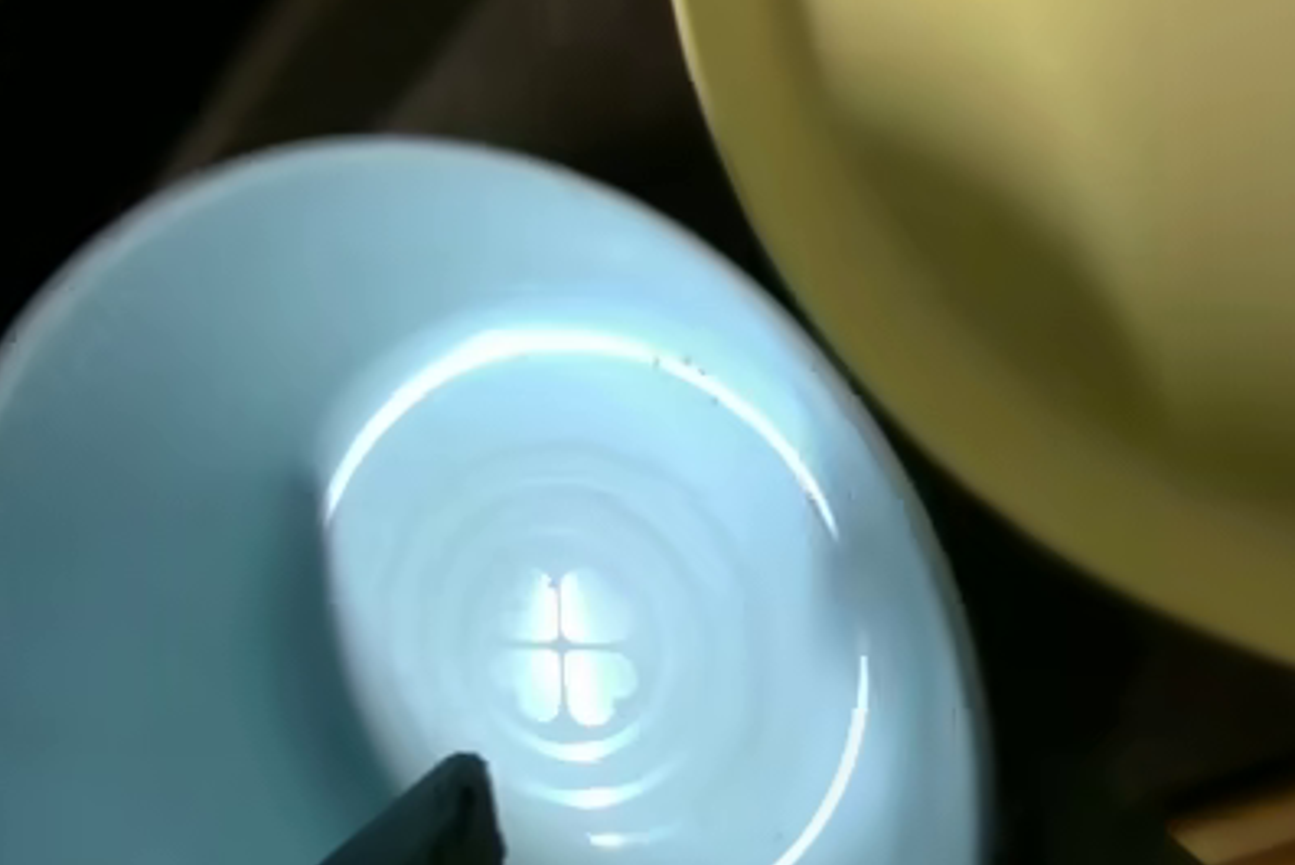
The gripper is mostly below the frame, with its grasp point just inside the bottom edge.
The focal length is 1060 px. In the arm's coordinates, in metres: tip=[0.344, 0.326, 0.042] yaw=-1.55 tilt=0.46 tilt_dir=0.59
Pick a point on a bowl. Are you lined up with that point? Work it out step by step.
Bowl: at (194, 625)
Going straight down, the gripper lands at: (818, 720)
Offset right in the image ≈ -0.082 m
Offset up in the image ≈ 0.010 m
Image right, in the arm's axes = (cos(yaw), sin(yaw)) = (cos(-1.55), sin(-1.55)) = (0.021, -1.000)
Image up, in the arm's axes = (-sin(yaw), cos(yaw)) = (1.000, 0.021)
Move = offset right · image right + offset up · image up = -0.082 · (0.021, -1.000) + 0.010 · (1.000, 0.021) = (0.008, 0.082) m
New position = tip + move = (0.344, 0.326) + (0.008, 0.082) = (0.352, 0.408) m
Length of the move = √(0.008² + 0.082²) = 0.082 m
Lined up (within 0.02 m)? 0.082 ≥ 0.02, so no
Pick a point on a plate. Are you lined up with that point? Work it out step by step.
Plate: at (1270, 233)
Going straight down, the gripper lands at: (818, 720)
Offset right in the image ≈ 0.051 m
Offset up in the image ≈ 0.059 m
Image right, in the arm's axes = (cos(yaw), sin(yaw)) = (cos(-1.55), sin(-1.55)) = (0.021, -1.000)
Image up, in the arm's axes = (-sin(yaw), cos(yaw)) = (1.000, 0.021)
Move = offset right · image right + offset up · image up = 0.051 · (0.021, -1.000) + 0.059 · (1.000, 0.021) = (0.060, -0.050) m
New position = tip + move = (0.344, 0.326) + (0.060, -0.050) = (0.404, 0.276) m
Length of the move = √(0.060² + (-0.050)²) = 0.078 m
Lined up (within 0.02 m)? 0.078 ≥ 0.02, so no
